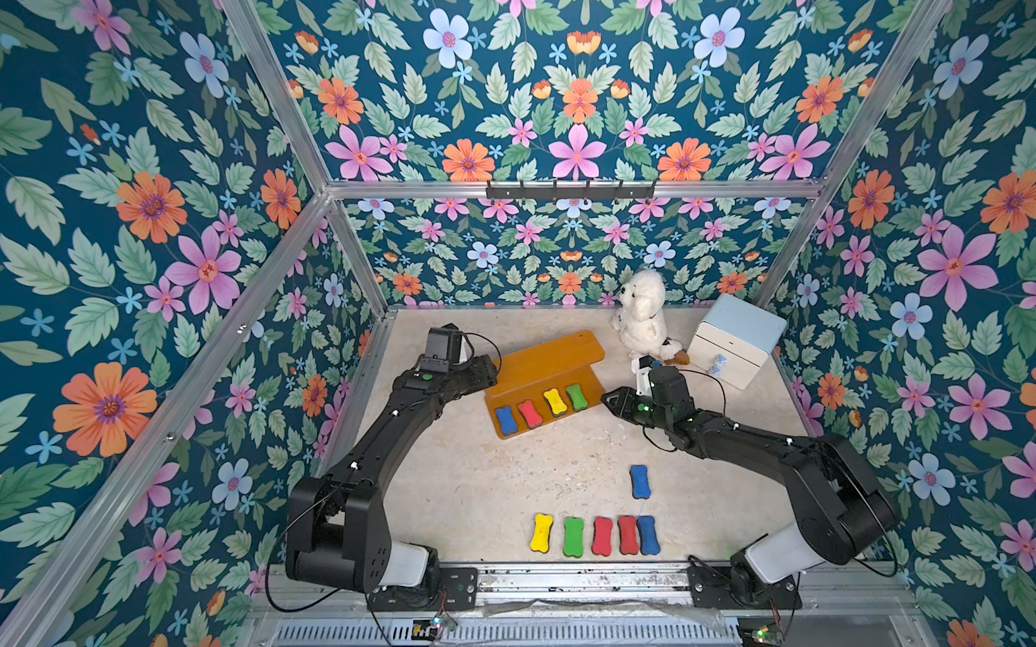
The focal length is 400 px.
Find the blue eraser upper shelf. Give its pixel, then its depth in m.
(649, 543), 0.788 m
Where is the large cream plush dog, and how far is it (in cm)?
(641, 317), 99.0 cm
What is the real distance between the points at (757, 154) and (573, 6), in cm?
51.0
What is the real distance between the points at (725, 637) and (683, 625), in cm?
7.3
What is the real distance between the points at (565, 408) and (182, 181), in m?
0.820
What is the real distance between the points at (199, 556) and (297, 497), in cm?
40.8
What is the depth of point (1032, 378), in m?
0.564
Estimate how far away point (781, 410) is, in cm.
100.9
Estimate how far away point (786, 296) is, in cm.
113.5
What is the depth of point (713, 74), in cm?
77.8
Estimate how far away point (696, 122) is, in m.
0.852
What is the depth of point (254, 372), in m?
0.765
